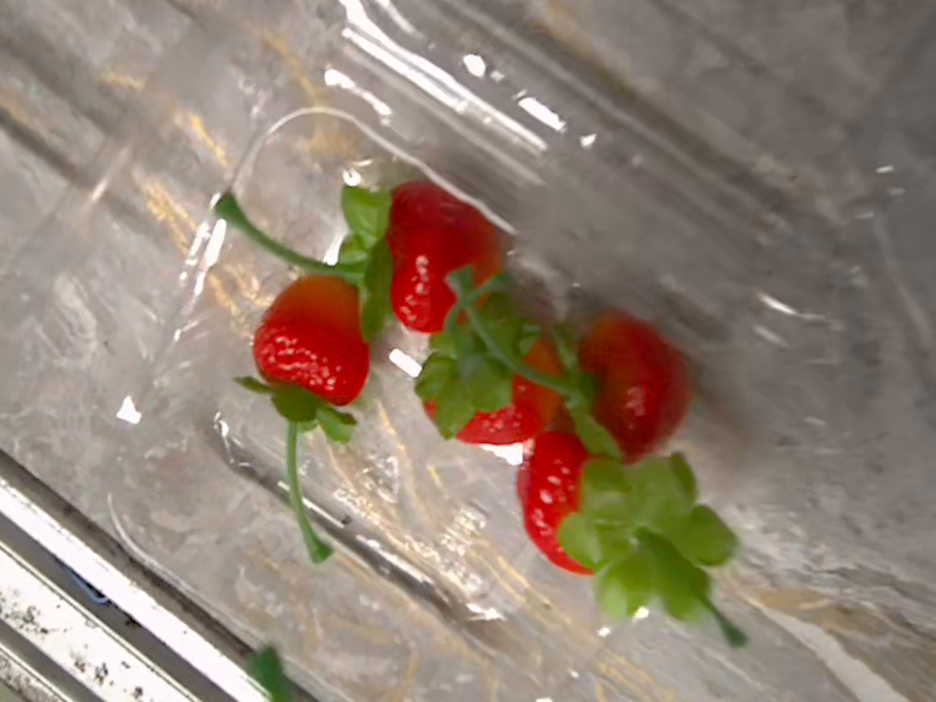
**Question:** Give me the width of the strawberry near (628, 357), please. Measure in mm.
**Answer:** 20 millimetres

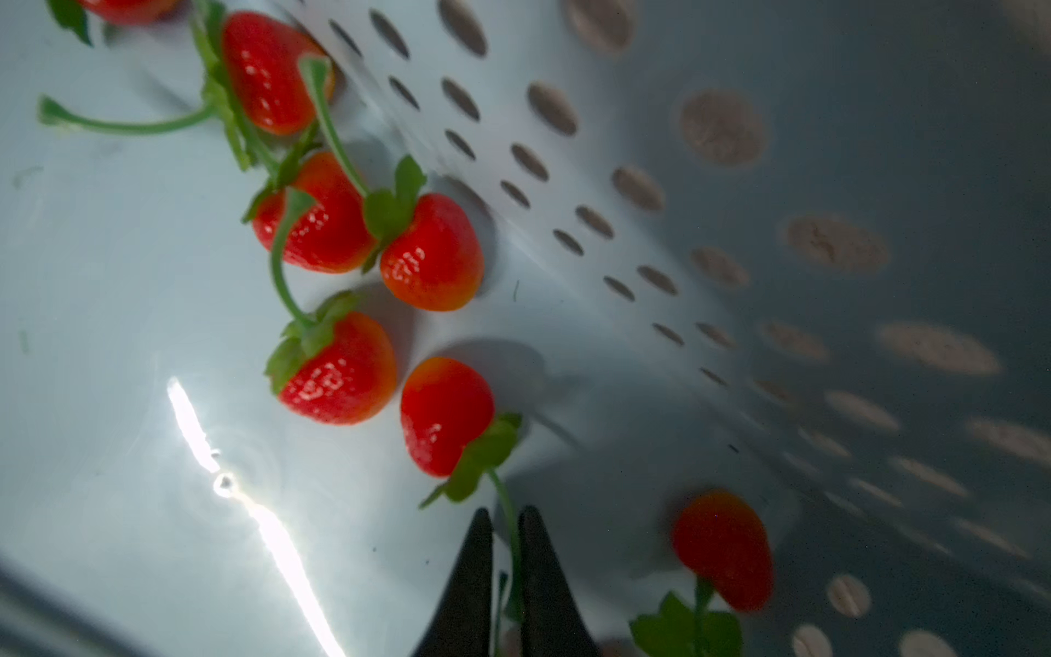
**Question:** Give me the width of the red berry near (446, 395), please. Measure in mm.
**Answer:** 21 millimetres

